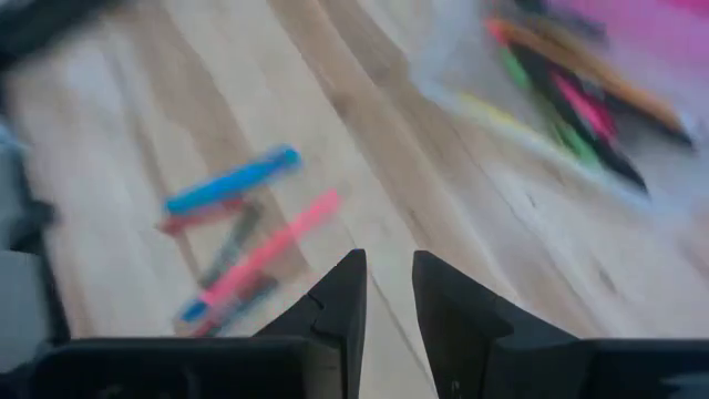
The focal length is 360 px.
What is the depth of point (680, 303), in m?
0.24
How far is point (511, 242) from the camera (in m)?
0.28
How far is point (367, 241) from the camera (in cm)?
29.8
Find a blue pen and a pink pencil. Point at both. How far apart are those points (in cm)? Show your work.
Blue pen: pixel (279, 160), depth ≈ 32.5 cm
Pink pencil: pixel (242, 275), depth ≈ 31.2 cm
Gap in the image plane ≈ 10.6 cm
Depth gap = 32.5 - 31.2 = 1.3 cm
Total distance = sqrt(gap in the image plane^2 + depth gap^2) = sqrt(10.6^2 + 1.3^2) = 10.7 cm
